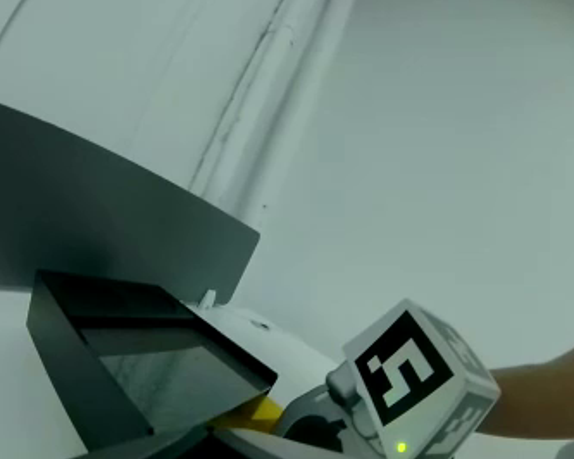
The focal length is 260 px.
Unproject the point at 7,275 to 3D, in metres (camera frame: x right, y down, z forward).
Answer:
(-0.376, 0.038, 0.224)

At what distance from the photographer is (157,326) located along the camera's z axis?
26.8 centimetres

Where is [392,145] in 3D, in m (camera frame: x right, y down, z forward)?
(0.358, -0.287, 0.921)

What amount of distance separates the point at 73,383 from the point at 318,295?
30.77 inches

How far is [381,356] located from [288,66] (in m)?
0.962

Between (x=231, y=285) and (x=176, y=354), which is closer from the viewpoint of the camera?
(x=176, y=354)

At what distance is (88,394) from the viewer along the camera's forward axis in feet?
0.412

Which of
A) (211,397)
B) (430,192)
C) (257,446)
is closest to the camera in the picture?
(257,446)

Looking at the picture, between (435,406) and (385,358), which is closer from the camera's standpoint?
(435,406)

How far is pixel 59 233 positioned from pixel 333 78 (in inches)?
43.64

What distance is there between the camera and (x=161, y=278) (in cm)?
48.9

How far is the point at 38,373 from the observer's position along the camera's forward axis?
15.0 cm

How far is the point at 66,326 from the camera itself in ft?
0.509

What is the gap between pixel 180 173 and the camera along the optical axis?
24.14 inches

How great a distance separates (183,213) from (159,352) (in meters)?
0.325

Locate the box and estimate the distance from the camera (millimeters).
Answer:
(157, 366), 193 millimeters

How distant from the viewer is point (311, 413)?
19.1 cm

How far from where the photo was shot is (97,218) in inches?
13.21
